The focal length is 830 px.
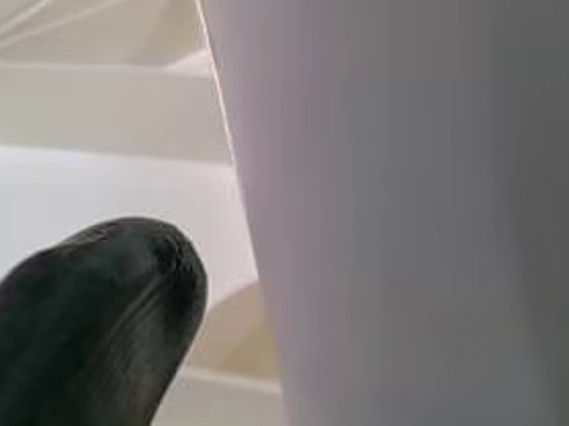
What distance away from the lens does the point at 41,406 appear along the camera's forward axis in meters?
0.07

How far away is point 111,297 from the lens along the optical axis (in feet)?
0.25

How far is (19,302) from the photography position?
7.4cm

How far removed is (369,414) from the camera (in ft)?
0.22

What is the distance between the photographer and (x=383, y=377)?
65 mm
